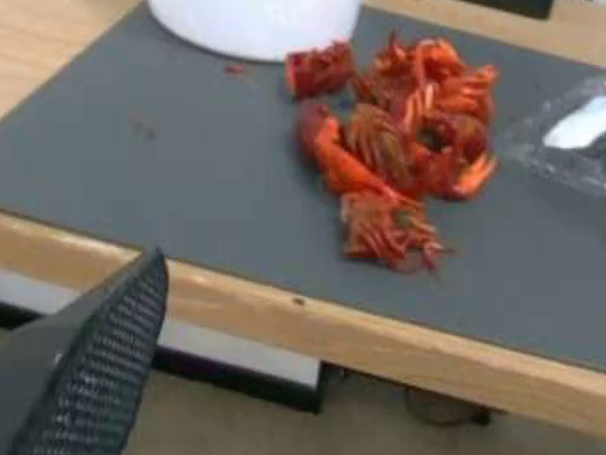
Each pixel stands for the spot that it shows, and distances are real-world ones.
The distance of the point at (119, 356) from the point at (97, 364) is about 7 mm.
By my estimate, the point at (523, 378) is 269 mm from the camera.
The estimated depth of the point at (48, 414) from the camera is 84 mm.
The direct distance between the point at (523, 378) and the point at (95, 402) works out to 223 mm.
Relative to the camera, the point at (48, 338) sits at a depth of 95 mm.
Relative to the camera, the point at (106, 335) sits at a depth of 100 mm.
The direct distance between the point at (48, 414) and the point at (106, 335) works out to 17 mm.
